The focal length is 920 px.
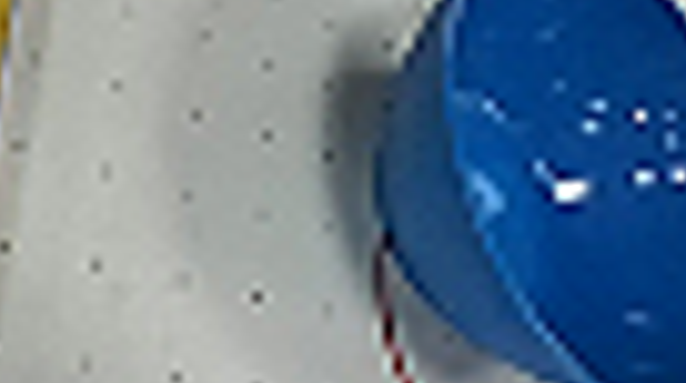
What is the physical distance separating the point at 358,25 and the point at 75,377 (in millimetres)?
158

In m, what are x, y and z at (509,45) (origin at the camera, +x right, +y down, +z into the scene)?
(0.059, -0.052, 0.326)

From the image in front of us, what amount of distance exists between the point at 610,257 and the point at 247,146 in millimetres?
145

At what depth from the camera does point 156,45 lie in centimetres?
26.4

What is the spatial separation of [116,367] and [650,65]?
0.215 meters

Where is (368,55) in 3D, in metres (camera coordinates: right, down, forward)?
(0.009, -0.048, 0.319)

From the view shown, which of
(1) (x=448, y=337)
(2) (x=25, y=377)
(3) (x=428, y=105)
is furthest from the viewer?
(1) (x=448, y=337)

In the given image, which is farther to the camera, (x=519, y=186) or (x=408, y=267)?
(x=519, y=186)

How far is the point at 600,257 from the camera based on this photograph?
340mm

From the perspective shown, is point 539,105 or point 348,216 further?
point 539,105

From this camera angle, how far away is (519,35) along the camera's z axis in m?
0.324

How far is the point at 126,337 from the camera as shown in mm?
235

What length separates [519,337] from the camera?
0.799 ft

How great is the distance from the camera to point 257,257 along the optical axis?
10.52 inches

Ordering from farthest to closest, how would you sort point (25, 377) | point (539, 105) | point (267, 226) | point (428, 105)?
point (539, 105) > point (267, 226) > point (428, 105) > point (25, 377)

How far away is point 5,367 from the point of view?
0.214m

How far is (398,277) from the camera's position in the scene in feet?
0.987

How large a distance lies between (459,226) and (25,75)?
11.9 cm

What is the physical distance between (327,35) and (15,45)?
4.36 inches

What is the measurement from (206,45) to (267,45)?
0.076 feet

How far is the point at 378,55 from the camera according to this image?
0.321 metres

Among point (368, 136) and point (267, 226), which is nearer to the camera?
point (267, 226)

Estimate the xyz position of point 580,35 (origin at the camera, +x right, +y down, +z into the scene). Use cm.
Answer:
(8.4, -5.6, 32.9)
